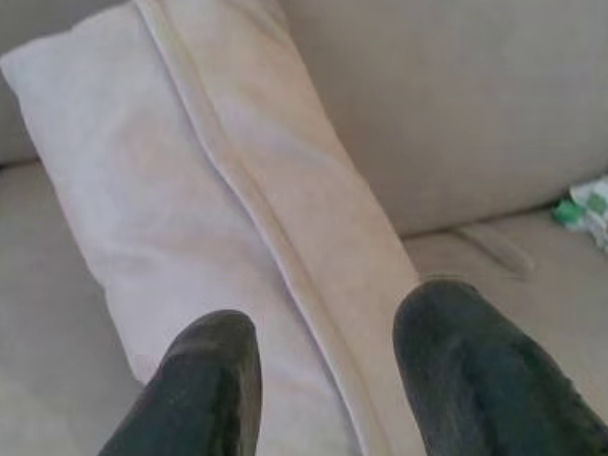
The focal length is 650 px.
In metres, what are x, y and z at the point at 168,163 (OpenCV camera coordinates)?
(-0.110, -0.052, 0.526)

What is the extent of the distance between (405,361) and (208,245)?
406mm

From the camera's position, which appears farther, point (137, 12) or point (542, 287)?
point (542, 287)

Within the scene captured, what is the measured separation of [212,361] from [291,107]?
50.9 cm

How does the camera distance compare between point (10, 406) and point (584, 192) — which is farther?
point (584, 192)

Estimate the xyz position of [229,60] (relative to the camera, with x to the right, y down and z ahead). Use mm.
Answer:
(-64, -144, 563)

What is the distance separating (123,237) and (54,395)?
0.592ft

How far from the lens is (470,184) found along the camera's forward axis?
0.836 m

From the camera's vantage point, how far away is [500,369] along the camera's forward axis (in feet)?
0.238

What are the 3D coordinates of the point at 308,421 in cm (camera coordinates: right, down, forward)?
(0.3, 13.5, 44.7)

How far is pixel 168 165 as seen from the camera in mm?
525

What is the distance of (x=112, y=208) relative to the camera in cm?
52.9

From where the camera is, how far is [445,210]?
83.6 cm

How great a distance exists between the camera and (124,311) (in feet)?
1.703

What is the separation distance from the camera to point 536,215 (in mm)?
877

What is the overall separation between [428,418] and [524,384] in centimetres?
2.3

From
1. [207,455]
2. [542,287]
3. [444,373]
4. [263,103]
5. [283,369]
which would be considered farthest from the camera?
[542,287]

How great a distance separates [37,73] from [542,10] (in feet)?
1.981

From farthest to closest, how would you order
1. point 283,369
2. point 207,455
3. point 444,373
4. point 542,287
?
point 542,287
point 283,369
point 444,373
point 207,455

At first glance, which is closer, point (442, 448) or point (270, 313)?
point (442, 448)

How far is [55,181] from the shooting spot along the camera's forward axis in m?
0.571

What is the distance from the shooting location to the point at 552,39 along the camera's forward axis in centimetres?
83.6

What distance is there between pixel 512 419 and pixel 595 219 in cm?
84.6
